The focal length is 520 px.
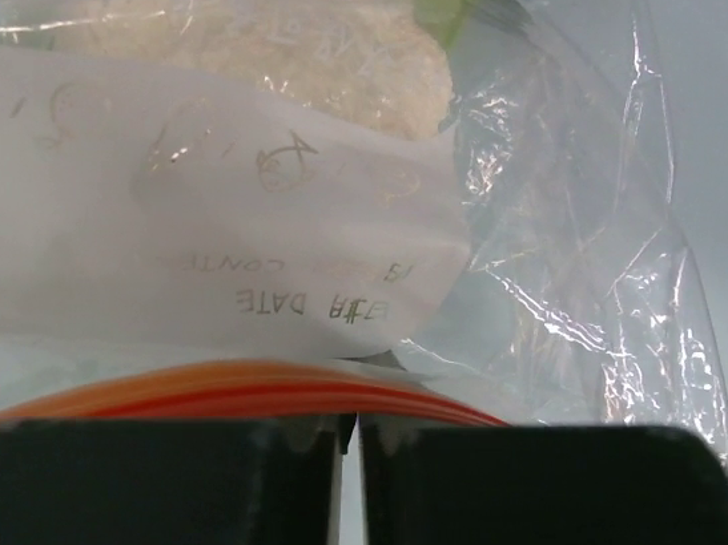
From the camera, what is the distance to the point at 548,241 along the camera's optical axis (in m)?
0.196

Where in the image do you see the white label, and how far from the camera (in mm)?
(192, 241), 113 mm

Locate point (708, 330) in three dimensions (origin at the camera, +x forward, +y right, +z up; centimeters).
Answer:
(20.5, 13.5, -2.3)

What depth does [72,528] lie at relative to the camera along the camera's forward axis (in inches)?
1.23

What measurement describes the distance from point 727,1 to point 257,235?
19.9 cm

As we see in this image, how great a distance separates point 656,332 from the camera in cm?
20.4

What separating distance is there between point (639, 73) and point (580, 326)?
0.097m

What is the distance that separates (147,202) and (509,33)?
0.138 meters

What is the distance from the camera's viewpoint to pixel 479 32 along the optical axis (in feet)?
0.583

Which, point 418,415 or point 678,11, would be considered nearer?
point 418,415

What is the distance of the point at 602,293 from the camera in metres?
0.200

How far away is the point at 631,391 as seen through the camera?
0.202 m

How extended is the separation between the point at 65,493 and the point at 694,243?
228 mm

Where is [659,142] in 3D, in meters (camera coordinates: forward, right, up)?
(0.197, 0.112, 0.049)

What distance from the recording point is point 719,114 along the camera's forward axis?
0.198m

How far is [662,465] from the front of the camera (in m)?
0.034

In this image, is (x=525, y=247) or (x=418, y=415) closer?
(x=418, y=415)

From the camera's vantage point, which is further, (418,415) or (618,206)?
(618,206)
